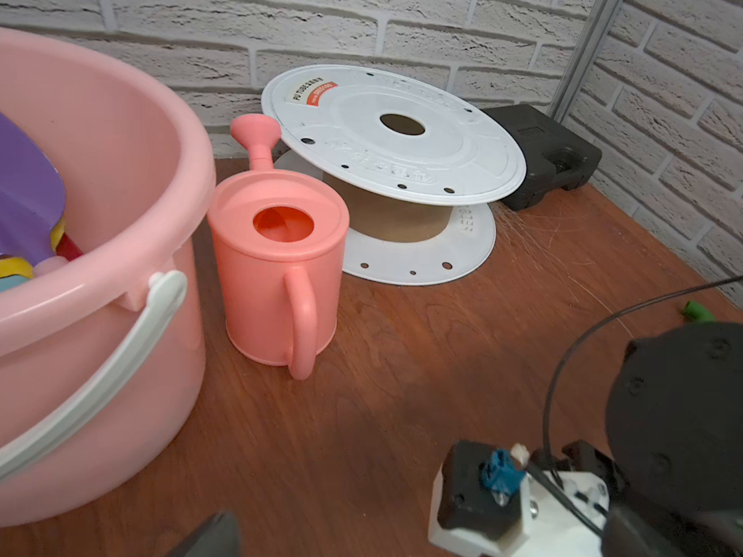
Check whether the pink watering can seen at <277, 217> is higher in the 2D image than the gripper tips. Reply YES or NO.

YES.

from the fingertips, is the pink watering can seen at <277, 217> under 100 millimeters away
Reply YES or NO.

NO.

